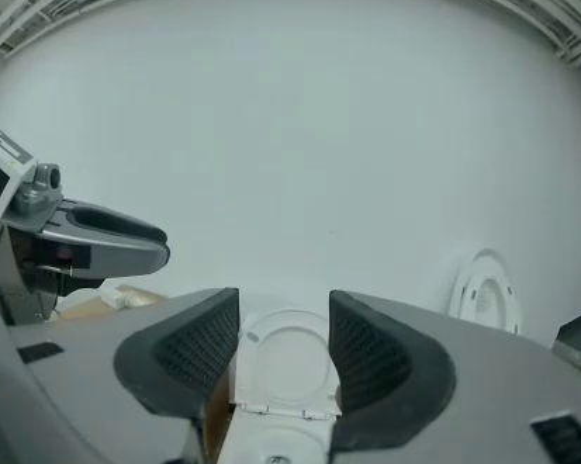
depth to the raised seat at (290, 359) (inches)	26.7
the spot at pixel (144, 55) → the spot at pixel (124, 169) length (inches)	28.5
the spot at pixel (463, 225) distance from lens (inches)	33.1
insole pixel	Not in the image
